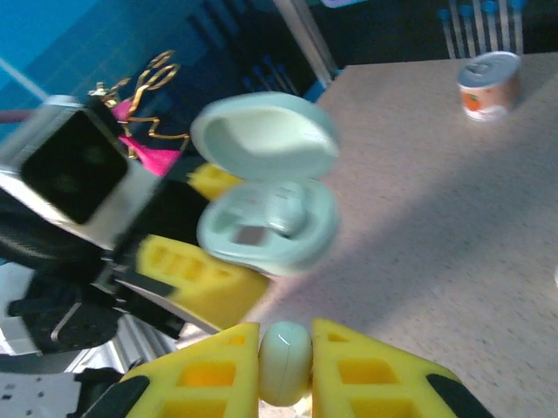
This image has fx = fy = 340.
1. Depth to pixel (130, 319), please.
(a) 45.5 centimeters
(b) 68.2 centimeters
b
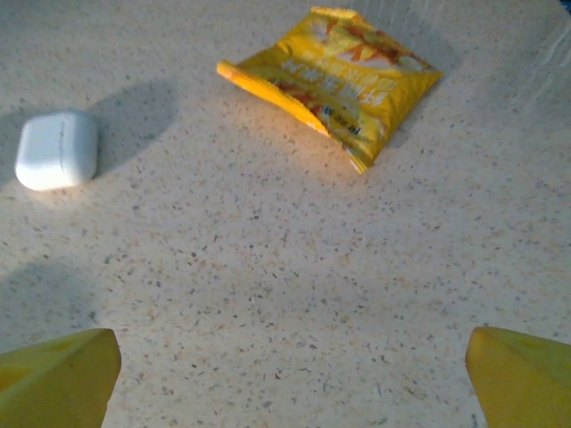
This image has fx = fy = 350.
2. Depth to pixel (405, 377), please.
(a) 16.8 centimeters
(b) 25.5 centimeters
a
